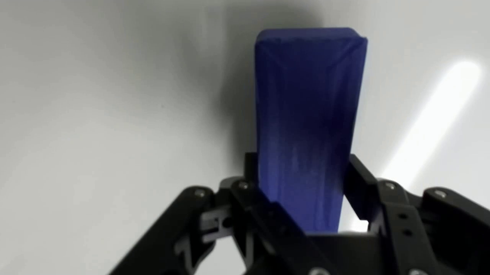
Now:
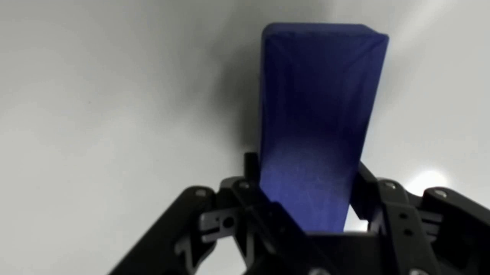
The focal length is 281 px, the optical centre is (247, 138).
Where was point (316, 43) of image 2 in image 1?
moved
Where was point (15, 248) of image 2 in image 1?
[22, 245]
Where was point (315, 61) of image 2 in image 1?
moved
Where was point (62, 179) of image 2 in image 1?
[23, 176]
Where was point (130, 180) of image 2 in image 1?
[75, 158]
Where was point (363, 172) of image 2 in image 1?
on the gripper
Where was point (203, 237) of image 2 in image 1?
on the gripper
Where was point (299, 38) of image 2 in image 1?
moved
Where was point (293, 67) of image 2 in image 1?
moved
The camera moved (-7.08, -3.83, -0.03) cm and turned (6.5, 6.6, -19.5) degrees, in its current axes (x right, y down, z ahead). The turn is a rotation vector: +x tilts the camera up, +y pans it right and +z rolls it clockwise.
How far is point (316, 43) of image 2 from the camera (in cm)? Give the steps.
Match in image 1: it moved, so can't triangulate
Estimated depth ≈ 11.8 cm
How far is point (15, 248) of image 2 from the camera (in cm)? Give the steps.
Match in image 1: (22, 245)
Lens distortion: small
Without the rotation = (22, 245) rotated by (-6.5, -6.6, 19.5) degrees = (-80, 196)
Shift in x = -80 - 15 = -95 px
Pixels from centre = -80 - 247 = -327 px
Depth = (focal length * move right - pixels from centre * move ahead) / shift = (281 * (-7.08) - (-327) * (-0.03)) / (-95) = (-1989.48 - 9.81) / (-95) = -1999.29 / (-95) = 21.0 cm
